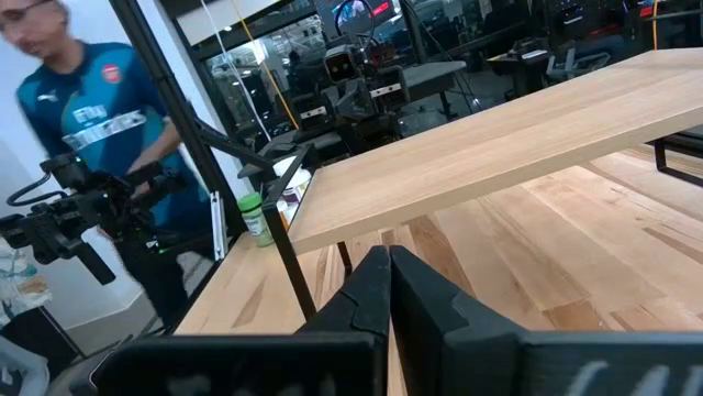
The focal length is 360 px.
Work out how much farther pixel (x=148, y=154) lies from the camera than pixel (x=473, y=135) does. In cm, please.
About 59.2 cm.
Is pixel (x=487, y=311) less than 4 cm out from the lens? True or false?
False.
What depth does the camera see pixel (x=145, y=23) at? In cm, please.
About 65.9 cm.
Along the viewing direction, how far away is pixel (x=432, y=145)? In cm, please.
About 35.6 cm.
